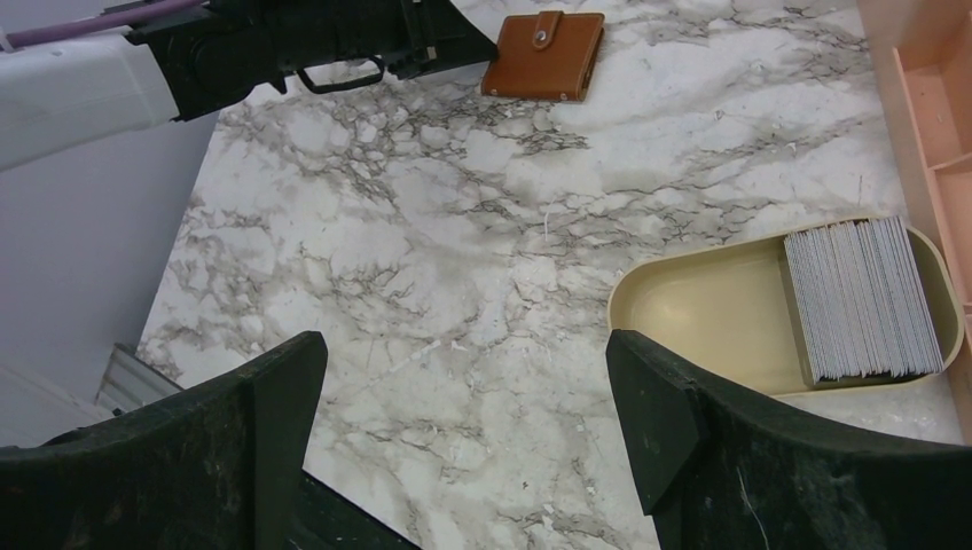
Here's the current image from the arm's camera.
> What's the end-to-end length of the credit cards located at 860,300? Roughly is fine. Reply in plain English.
Measured along its longest side, the credit cards located at 860,300 is about 86 mm.
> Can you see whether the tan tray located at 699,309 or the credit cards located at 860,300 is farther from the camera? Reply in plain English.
Between the tan tray located at 699,309 and the credit cards located at 860,300, the more distant from the lens is the tan tray.
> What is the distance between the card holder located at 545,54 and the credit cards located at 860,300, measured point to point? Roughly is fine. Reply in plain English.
Going straight from the card holder located at 545,54 to the credit cards located at 860,300 covers 319 mm.
